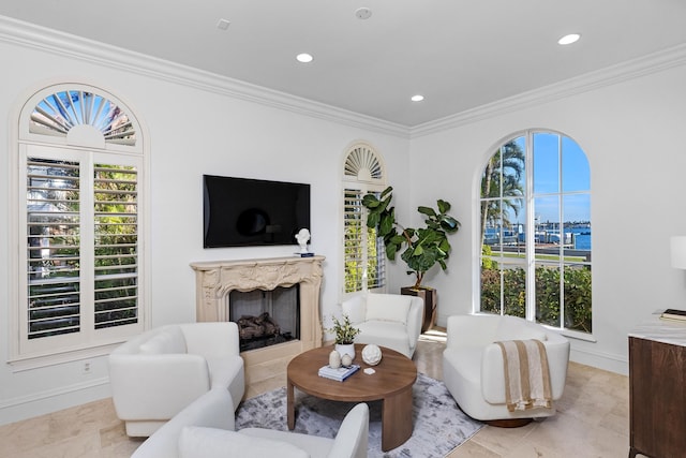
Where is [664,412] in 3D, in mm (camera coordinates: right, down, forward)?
(1937, 1106, 2148)

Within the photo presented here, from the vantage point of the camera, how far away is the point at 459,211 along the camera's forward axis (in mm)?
5391

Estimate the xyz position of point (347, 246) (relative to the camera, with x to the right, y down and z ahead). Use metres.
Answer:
(0.07, 0.25, 5.19)

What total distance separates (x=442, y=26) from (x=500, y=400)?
299 centimetres

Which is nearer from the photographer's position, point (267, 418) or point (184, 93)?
point (267, 418)

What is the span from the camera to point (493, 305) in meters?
5.07

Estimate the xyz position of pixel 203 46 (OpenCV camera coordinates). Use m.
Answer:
(-1.29, -1.68, 3.29)

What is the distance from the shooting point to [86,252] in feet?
10.5

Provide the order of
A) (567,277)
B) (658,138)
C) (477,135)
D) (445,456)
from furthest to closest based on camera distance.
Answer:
(477,135) → (567,277) → (658,138) → (445,456)

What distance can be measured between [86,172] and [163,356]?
75.3 inches

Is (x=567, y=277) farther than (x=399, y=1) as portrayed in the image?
Yes

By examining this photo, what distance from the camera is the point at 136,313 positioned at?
3.45 m

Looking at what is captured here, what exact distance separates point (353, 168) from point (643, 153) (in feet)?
11.1

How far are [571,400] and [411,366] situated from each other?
5.09 ft

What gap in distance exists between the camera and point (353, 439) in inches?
55.4

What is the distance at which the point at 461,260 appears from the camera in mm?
5332

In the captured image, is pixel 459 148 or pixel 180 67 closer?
pixel 180 67

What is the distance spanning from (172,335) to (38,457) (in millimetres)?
1077

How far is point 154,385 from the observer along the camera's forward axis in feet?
7.95

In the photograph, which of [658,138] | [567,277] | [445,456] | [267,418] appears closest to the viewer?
[445,456]

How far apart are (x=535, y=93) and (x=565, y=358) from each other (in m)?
3.22

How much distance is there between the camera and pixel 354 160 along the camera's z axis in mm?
5332

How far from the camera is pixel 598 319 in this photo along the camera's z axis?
157 inches
